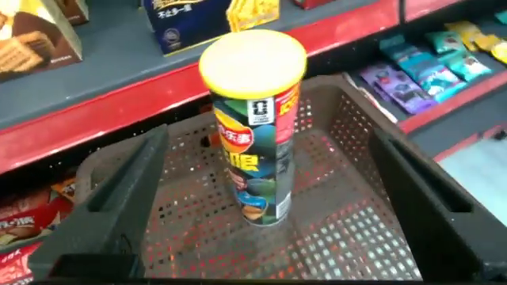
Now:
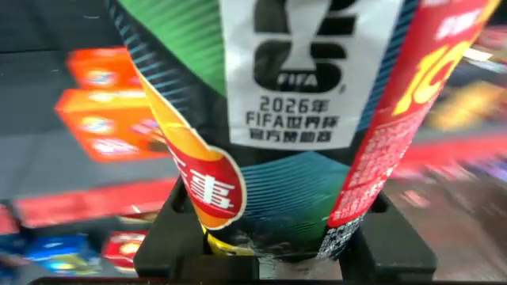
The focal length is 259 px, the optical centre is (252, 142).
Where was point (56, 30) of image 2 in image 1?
out of view
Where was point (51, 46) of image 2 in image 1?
out of view
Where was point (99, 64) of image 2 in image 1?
out of view
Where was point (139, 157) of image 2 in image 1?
out of view
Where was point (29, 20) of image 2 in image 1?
out of view
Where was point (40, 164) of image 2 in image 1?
out of view
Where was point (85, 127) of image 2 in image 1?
out of view
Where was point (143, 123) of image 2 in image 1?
out of view
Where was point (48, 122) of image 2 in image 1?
out of view
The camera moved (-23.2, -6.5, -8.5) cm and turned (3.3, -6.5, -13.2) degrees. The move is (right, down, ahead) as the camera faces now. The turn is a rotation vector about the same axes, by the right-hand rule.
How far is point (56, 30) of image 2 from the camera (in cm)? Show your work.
In image 1: out of view, so can't triangulate
Estimated depth ≈ 44.7 cm
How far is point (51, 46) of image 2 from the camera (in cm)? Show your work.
In image 1: out of view, so can't triangulate
Estimated depth ≈ 46.1 cm
